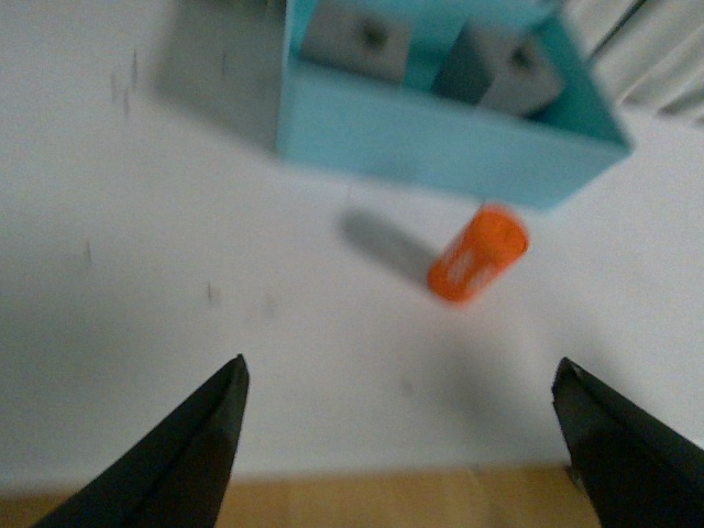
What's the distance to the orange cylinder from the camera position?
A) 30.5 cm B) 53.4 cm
A
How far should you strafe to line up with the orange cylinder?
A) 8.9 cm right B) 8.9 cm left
A
